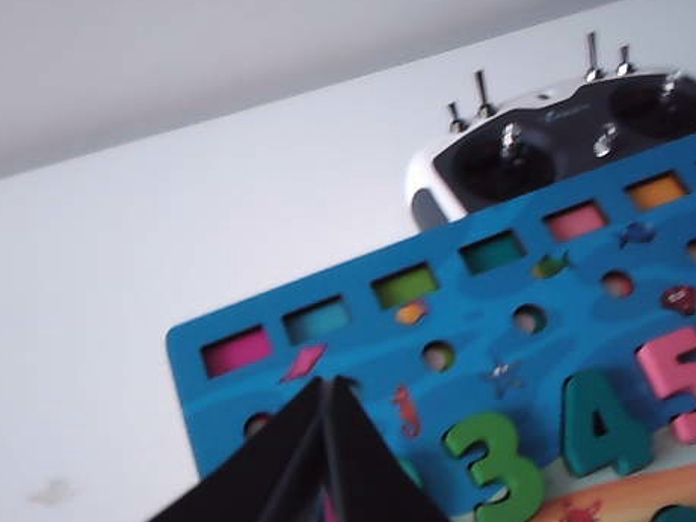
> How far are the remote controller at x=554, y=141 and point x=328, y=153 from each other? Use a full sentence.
The real-world distance between the remote controller at x=554, y=141 and point x=328, y=153 is approximately 0.177 metres.
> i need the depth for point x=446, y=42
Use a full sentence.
Point x=446, y=42 is at a depth of 0.543 metres.
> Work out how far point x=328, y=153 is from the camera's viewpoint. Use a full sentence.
From where the picture was taken, point x=328, y=153 is about 0.459 metres away.
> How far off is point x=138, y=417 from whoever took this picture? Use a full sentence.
The range from the camera to point x=138, y=417 is 0.318 metres.
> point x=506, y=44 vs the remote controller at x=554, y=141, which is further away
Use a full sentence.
Measured from the camera, the farther of point x=506, y=44 and the remote controller at x=554, y=141 is point x=506, y=44.
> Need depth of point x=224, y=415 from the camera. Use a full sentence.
The camera sees point x=224, y=415 at a depth of 0.249 metres.
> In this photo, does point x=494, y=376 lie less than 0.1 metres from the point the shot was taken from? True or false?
False
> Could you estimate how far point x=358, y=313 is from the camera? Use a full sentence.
From the lens, point x=358, y=313 is about 0.267 metres away.
